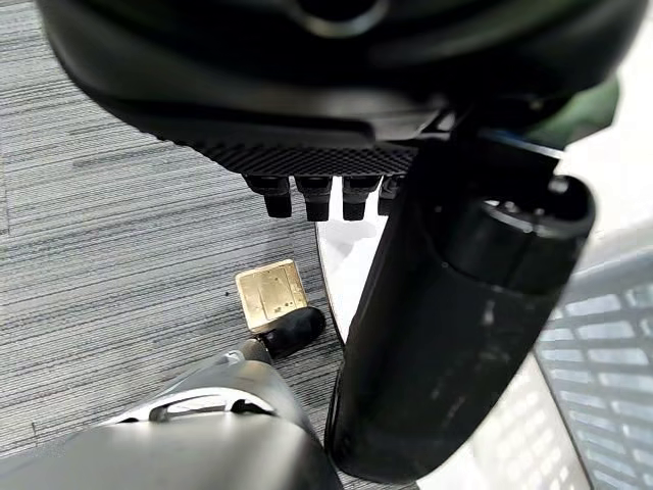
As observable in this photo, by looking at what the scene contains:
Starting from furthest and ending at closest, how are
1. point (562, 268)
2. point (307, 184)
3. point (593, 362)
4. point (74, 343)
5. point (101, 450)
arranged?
point (74, 343)
point (593, 362)
point (307, 184)
point (101, 450)
point (562, 268)

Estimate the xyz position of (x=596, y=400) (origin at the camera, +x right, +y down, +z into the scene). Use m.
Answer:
(0.209, 0.116, 0.255)

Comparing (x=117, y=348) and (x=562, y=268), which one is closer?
(x=562, y=268)

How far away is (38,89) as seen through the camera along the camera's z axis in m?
0.65

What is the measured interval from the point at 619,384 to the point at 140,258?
712 millimetres

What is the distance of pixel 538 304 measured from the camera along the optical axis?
4.6cm

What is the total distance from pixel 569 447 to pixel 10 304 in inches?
33.48

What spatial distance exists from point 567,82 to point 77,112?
2.942 feet

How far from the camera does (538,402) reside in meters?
0.27

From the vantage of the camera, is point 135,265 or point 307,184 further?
point 135,265

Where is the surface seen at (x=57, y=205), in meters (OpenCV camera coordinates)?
(-0.555, -0.105, 0.600)

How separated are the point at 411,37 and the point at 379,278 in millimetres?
36

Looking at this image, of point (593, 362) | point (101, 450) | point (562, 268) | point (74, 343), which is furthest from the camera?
point (74, 343)

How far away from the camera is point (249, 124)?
0.05 metres

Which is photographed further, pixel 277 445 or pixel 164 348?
pixel 164 348

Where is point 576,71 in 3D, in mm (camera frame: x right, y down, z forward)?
(33, -27, 44)

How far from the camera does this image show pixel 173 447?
6.5cm

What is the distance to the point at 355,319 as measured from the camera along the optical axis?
6.6cm

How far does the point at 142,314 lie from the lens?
579mm

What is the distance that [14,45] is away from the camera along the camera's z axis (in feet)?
2.19

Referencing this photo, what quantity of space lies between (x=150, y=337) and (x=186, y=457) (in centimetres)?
61.5

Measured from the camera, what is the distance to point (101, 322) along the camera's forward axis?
56.8cm

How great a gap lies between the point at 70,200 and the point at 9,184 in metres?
0.12
